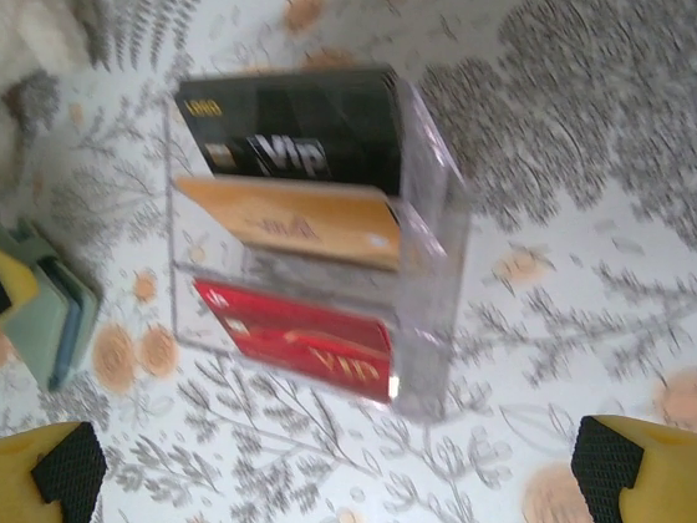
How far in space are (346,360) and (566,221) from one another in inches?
3.71

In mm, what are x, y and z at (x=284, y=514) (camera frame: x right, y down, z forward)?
(-31, 122, 233)

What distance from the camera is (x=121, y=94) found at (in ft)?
0.955

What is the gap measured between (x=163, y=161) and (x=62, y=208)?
0.337 feet

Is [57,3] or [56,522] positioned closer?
[56,522]

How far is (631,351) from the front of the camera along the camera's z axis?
0.164 meters

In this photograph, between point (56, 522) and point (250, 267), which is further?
point (250, 267)

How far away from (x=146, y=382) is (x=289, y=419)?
103 millimetres

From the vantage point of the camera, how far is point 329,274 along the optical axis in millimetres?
218

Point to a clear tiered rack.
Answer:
[432,269]

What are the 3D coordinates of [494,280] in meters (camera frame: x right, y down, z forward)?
(0.055, 0.007, 0.185)

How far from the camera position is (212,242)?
0.254 m

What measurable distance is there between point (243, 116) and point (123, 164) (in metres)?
0.163

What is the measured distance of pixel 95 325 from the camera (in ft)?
0.998

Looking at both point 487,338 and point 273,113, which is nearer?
point 273,113

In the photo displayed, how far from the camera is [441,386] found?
0.195 metres

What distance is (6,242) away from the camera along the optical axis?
1.043 feet

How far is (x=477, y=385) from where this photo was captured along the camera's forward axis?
0.188 metres
